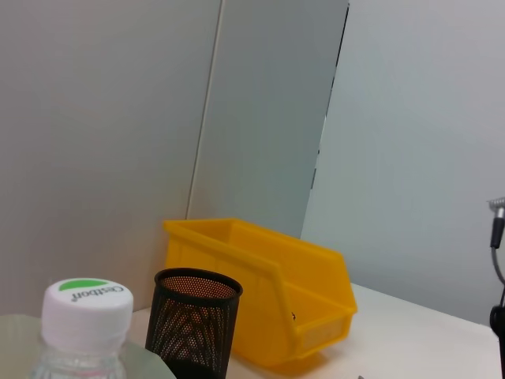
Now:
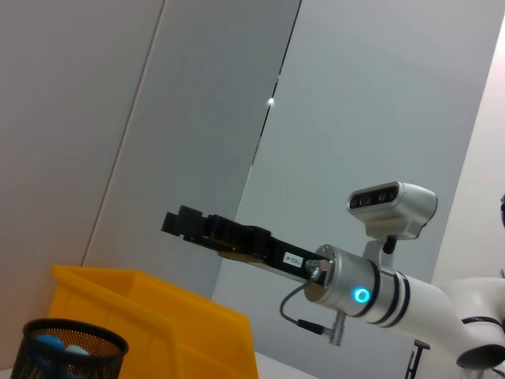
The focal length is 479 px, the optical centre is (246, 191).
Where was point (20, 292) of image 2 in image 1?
[140, 246]
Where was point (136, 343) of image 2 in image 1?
[246, 283]
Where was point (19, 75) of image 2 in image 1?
[113, 56]
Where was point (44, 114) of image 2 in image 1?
[138, 87]
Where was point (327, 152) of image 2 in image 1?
[407, 80]
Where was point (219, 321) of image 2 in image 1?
[315, 259]
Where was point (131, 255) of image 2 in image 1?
[226, 204]
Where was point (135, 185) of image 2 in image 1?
[222, 140]
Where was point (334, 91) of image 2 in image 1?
[410, 13]
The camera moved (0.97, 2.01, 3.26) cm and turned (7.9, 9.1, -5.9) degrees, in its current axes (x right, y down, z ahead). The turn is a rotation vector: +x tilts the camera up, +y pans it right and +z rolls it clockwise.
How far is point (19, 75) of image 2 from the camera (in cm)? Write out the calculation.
Same point in image 1: (113, 56)
Lens distortion: small
With the camera's turn undone = (113, 56) rotated by (-7.9, -9.1, 5.9) degrees = (44, 102)
Parallax in y = 102 − 75 = 27 px
Pixels from centre = 102 − 191 = -89 px
Depth = (focal length × move down − pixels from centre × move ahead) / parallax = (479 × 2.01 − (-89) × 3.26) / 27 = (962.79 − (-290.14)) / 27 = 1252.93 / 27 = 46.4 cm
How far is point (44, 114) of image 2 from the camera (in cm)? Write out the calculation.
Same point in image 1: (138, 87)
Lens distortion: small
With the camera's turn undone = (138, 87) rotated by (-7.9, -9.1, 5.9) degrees = (66, 137)
Parallax in y = 137 − 114 = 23 px
Pixels from centre = 137 − 191 = -54 px
Depth = (focal length × move down − pixels from centre × move ahead) / parallax = (479 × 2.01 − (-54) × 3.26) / 23 = (962.79 − (-176.04)) / 23 = 1138.83 / 23 = 49.5 cm
